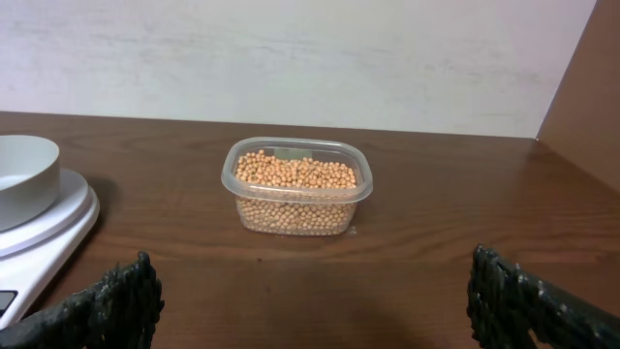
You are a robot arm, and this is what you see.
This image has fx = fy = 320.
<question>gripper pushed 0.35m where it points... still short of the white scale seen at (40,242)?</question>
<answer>No.</answer>
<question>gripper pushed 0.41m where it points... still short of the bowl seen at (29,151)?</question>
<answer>No.</answer>
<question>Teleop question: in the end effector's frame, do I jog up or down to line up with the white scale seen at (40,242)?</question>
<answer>Down.</answer>
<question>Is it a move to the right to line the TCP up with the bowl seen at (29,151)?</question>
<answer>No.</answer>
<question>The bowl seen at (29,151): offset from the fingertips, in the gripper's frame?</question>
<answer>Left 0.286m, down 0.042m and forward 0.226m.</answer>
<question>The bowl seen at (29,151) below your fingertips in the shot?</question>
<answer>No.</answer>
